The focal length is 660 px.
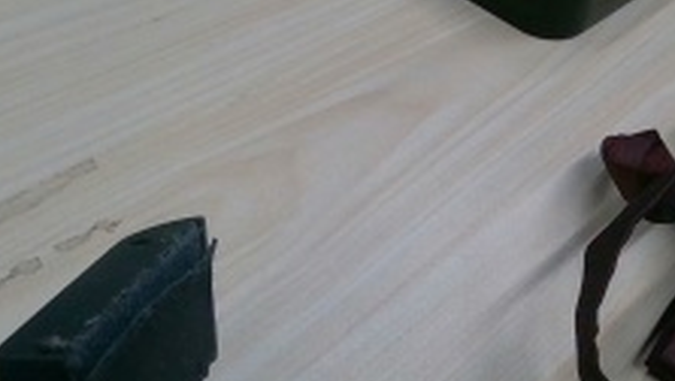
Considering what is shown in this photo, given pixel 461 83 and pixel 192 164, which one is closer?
pixel 192 164

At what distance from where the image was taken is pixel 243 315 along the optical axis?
0.18 meters

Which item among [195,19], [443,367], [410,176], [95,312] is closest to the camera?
[95,312]

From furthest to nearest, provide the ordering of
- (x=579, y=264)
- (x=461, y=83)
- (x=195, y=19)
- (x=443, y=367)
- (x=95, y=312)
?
(x=195, y=19) > (x=461, y=83) > (x=579, y=264) > (x=443, y=367) > (x=95, y=312)

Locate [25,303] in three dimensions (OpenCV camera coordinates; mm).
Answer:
(-82, 30, 184)

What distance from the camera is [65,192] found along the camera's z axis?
21.0 cm

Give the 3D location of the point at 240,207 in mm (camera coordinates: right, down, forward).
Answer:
(-29, 5, 206)

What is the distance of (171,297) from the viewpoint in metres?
0.08

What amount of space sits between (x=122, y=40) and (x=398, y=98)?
10.7 centimetres

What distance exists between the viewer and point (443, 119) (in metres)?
0.23

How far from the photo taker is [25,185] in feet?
0.70

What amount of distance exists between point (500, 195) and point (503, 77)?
0.200 ft

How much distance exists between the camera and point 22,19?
0.27 meters

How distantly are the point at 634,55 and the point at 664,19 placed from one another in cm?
3.4

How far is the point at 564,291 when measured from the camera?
0.18m

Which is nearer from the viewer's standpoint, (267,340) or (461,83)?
(267,340)

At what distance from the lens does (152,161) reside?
0.22 meters

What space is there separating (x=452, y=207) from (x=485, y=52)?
0.08 metres

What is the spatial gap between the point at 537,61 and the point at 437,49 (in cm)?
4.0

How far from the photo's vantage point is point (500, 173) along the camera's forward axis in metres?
0.21

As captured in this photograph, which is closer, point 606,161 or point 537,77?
point 606,161

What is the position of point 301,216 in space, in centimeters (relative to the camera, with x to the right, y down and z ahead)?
(-1.0, 0.8, 20.4)

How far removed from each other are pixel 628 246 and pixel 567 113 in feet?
0.20
